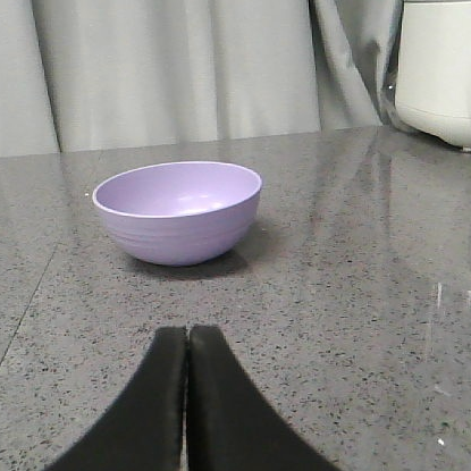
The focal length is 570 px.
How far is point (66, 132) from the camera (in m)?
0.825
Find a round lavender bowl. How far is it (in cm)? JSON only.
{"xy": [165, 204], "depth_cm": 50.2}
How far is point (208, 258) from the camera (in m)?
0.423
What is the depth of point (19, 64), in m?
0.770
